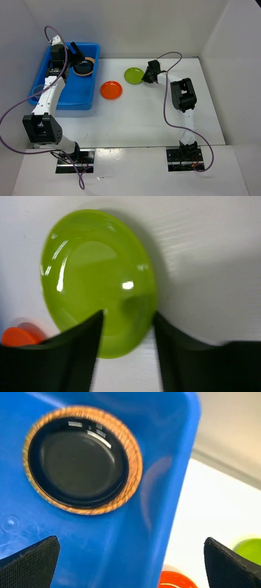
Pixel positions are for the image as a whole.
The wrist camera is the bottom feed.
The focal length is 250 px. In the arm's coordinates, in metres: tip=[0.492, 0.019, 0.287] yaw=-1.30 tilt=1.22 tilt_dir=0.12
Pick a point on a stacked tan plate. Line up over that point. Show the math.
Stacked tan plate: at (134, 463)
Where the gripper would land: (70, 571)
Gap right in the image ≈ 0.082 m
Gap up in the image ≈ 0.177 m
Image right, in the arm's axes = (cos(yaw), sin(yaw)) = (cos(-1.30), sin(-1.30)) = (0.267, -0.964)
Image up, in the arm's axes = (-sin(yaw), cos(yaw)) = (0.964, 0.267)
Move = gap right × image right + gap up × image up = 0.082 × (0.267, -0.964) + 0.177 × (0.964, 0.267) = (0.193, -0.032) m
New position = tip + move = (0.492, 0.019) + (0.193, -0.032) = (0.685, -0.013) m
Length of the move = √(0.193² + (-0.032)²) = 0.196 m
Lined up to begin with (within 0.02 m)? 0.196 ≥ 0.02, so no
